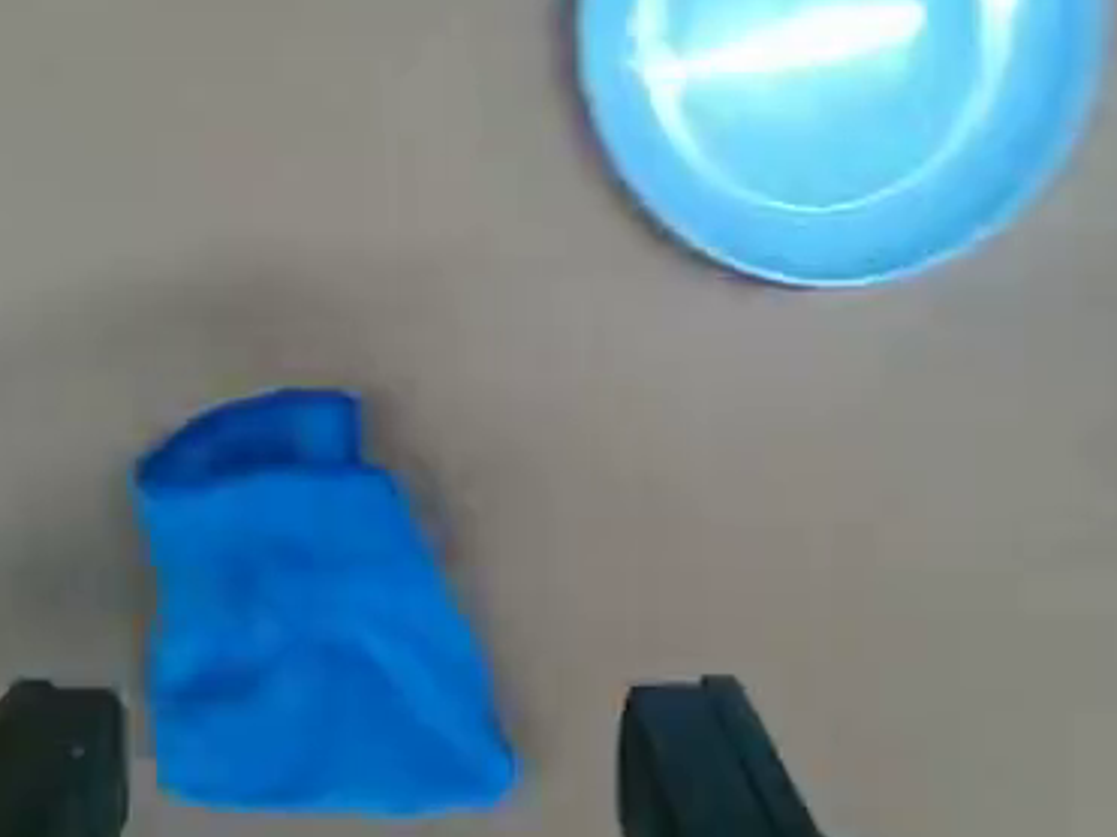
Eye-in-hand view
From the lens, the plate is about 46 centimetres away.
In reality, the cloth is 12 centimetres wide.
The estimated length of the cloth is 17 centimetres.
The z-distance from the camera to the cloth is 45 centimetres.
